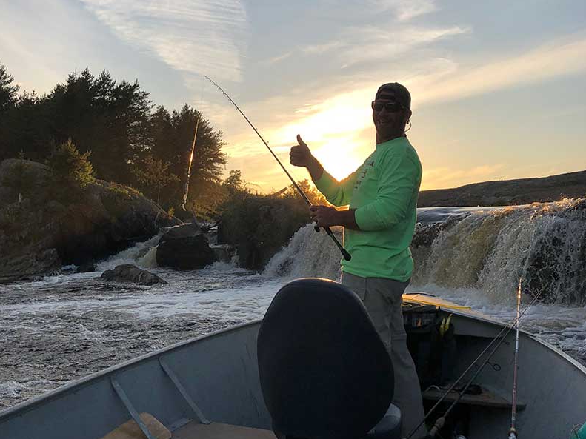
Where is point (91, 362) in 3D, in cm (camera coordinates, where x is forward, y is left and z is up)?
(872, 331, -235)

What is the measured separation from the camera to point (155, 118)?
1883 inches

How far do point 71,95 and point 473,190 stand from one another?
99.7ft

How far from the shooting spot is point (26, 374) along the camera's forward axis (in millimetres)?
8079

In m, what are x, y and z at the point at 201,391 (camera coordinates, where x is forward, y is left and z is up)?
(3.25, 0.56, -1.06)

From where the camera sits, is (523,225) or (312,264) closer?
(523,225)

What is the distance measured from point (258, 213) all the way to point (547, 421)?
21415 millimetres

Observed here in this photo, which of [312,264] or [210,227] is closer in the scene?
[312,264]

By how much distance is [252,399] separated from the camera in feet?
11.6

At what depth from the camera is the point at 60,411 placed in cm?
240

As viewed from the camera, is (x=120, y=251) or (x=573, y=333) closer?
(x=573, y=333)

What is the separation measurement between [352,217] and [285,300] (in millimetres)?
720

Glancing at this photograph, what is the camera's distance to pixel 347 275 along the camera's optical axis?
8.92 ft

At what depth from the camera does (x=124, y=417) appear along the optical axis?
2705 millimetres

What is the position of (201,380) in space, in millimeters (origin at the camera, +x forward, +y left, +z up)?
(3293, 570, -1002)

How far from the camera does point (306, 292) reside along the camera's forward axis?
6.41 ft

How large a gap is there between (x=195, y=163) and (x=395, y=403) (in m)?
47.1

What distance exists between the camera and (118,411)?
2699 millimetres

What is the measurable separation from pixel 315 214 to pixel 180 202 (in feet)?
143

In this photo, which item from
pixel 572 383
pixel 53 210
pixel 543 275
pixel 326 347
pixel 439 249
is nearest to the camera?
pixel 326 347

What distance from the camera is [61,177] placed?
27589 millimetres

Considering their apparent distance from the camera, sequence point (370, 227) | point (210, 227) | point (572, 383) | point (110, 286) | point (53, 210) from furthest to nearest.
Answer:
1. point (210, 227)
2. point (53, 210)
3. point (110, 286)
4. point (572, 383)
5. point (370, 227)

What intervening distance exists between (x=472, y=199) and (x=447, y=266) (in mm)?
19431
